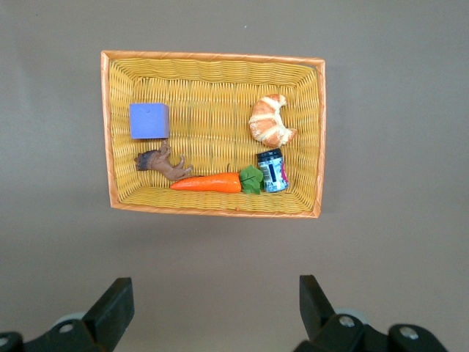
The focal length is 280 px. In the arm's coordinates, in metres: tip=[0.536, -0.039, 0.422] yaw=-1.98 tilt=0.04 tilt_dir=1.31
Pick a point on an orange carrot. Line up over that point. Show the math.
Orange carrot: at (225, 182)
Going straight down, the gripper lands at: (236, 183)
Offset right in the picture ≈ -0.022 m
Offset up in the picture ≈ 0.001 m
Picture right, in the arm's axes = (cos(yaw), sin(yaw)) = (cos(-1.98), sin(-1.98)) = (-0.398, -0.917)
Picture up, in the arm's axes = (-sin(yaw), cos(yaw)) = (0.917, -0.398)
Move = offset right · picture right + offset up · picture up = -0.022 · (-0.398, -0.917) + 0.001 · (0.917, -0.398) = (0.010, 0.020) m
Goal = tip + move = (0.536, -0.039) + (0.010, 0.020) = (0.546, -0.019) m
Distance to move = √(0.010² + 0.020²) = 0.022 m
Lined up to begin with (within 0.02 m)? 0.022 ≥ 0.02, so no
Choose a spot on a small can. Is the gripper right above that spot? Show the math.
Small can: at (271, 164)
Going straight down, the gripper lands at: (236, 183)
Offset right in the picture ≈ 0.066 m
Offset up in the picture ≈ 0.037 m
Picture right, in the arm's axes = (cos(yaw), sin(yaw)) = (cos(-1.98), sin(-1.98)) = (-0.398, -0.917)
Picture up, in the arm's axes = (-sin(yaw), cos(yaw)) = (0.917, -0.398)
Move = offset right · picture right + offset up · picture up = 0.066 · (-0.398, -0.917) + 0.037 · (0.917, -0.398) = (0.008, -0.075) m
Goal = tip + move = (0.536, -0.039) + (0.008, -0.075) = (0.544, -0.114) m
Distance to move = √(0.008² + (-0.075)²) = 0.075 m
Lined up (within 0.02 m)? 0.075 ≥ 0.02, so no
